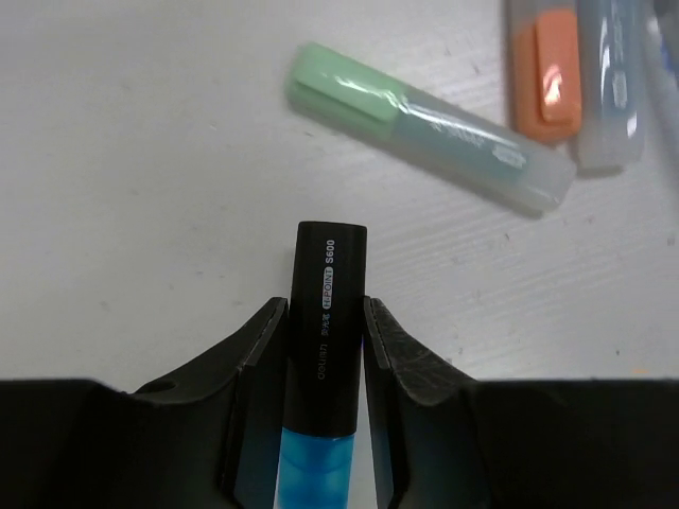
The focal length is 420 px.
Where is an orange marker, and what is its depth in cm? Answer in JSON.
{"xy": [547, 95], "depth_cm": 15.4}
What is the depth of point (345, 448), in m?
0.131
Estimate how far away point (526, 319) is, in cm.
17.3
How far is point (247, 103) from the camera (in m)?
0.172
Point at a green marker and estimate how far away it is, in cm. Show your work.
Location: (331, 85)
Edge pixels: (293, 68), (566, 191)
Size in the image = sqrt((566 - 293)^2 + (191 - 68)^2) = 299 px
Real size: about 11.5 cm
Distance = focal length * real size / size in the image = 420 * 11.5 / 299 = 16.2 cm
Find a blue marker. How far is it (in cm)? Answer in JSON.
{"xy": [329, 278], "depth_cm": 13.2}
